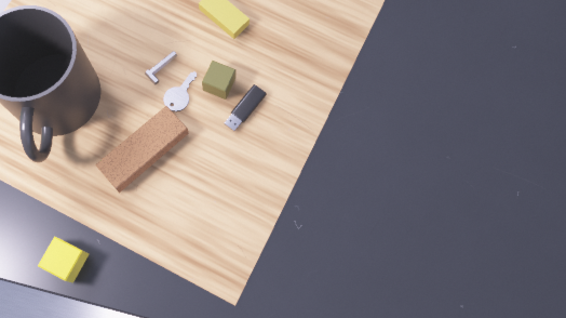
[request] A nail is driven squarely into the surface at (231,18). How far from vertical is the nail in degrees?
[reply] 0°
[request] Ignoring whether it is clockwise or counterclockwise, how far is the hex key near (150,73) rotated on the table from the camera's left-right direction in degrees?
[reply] 43°
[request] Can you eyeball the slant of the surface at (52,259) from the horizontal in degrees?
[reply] 0°
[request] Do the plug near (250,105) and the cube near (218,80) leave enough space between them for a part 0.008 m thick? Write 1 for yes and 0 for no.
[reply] 1
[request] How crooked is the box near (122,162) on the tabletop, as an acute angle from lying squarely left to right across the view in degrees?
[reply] 44°
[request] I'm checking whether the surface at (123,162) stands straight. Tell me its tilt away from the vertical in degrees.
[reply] 90°
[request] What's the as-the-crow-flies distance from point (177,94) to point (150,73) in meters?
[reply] 0.033 m
